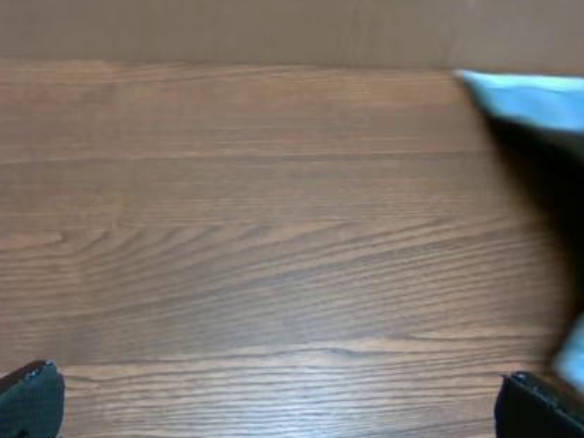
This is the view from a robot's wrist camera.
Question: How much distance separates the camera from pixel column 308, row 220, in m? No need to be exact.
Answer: Close to 0.45 meters.

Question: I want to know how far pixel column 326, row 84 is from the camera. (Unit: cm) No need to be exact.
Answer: I'd say 58 centimeters.

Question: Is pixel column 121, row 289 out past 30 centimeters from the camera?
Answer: Yes.

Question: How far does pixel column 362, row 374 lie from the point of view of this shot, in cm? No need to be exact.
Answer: I'd estimate 36 centimeters.

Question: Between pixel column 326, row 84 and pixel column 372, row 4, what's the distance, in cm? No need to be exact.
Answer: They're about 11 centimeters apart.

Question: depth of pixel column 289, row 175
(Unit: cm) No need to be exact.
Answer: About 48 centimeters from the camera.

